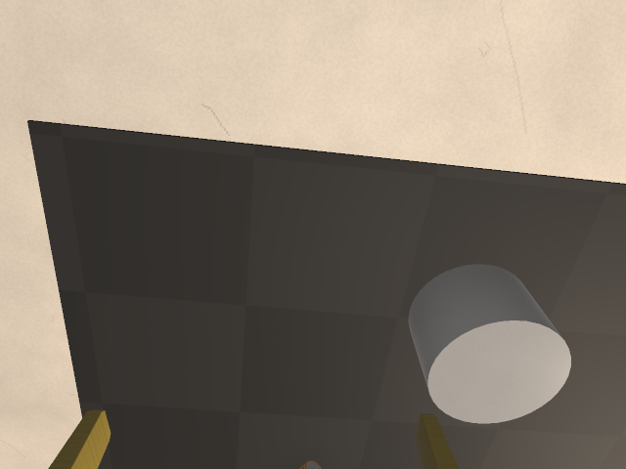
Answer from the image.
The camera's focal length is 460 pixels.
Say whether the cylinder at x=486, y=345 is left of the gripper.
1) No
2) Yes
1
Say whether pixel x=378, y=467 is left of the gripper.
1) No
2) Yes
1
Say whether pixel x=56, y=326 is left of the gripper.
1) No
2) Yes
2
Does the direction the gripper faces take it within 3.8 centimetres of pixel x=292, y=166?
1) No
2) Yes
1
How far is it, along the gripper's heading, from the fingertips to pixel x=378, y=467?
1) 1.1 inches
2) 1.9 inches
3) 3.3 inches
2
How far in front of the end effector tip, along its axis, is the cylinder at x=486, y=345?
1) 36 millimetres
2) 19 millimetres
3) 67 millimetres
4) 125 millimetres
2
